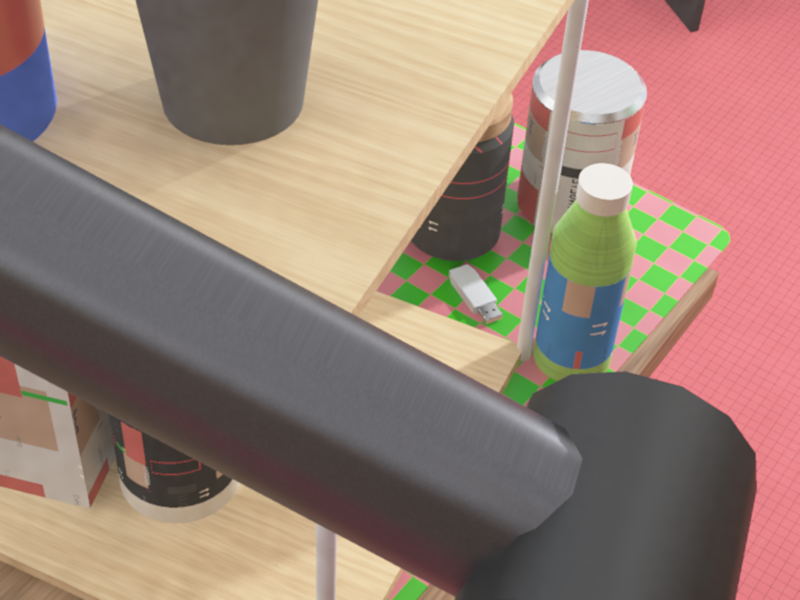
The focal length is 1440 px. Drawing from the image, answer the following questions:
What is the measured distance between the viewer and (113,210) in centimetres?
35.0

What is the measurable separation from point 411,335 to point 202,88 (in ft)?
1.161

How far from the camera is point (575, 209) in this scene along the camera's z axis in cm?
82.3

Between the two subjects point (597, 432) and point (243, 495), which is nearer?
point (597, 432)

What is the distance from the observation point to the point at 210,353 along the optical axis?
0.341 meters

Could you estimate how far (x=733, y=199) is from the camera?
2.014 meters

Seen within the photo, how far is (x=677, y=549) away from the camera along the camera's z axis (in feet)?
1.122

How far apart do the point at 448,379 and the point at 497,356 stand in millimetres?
546

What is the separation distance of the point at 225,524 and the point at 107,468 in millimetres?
77

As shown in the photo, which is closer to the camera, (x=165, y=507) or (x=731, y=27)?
(x=165, y=507)

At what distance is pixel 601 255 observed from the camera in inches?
32.37

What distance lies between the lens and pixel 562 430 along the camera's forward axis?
1.200 ft

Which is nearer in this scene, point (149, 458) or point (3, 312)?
point (3, 312)

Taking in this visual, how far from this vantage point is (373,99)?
63.7 cm

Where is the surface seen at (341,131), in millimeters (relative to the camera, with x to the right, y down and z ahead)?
(-25, -73, 621)

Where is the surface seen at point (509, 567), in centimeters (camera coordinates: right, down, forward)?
(2.6, 6.3, 34.0)

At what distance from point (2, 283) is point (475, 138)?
0.322m

